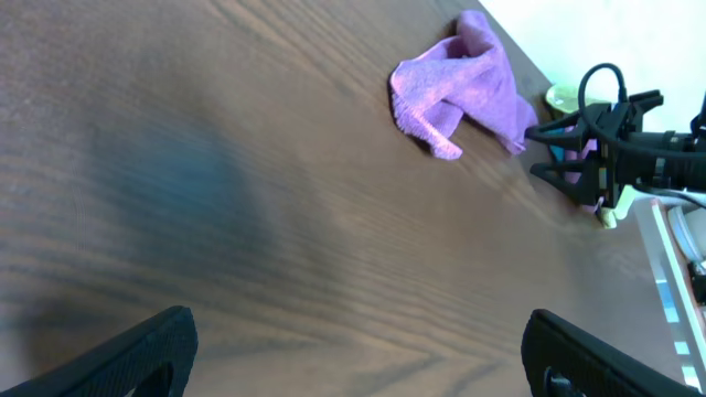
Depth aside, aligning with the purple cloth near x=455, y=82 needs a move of 9 cm right and 3 cm up.
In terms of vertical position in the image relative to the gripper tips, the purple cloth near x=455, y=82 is further up.
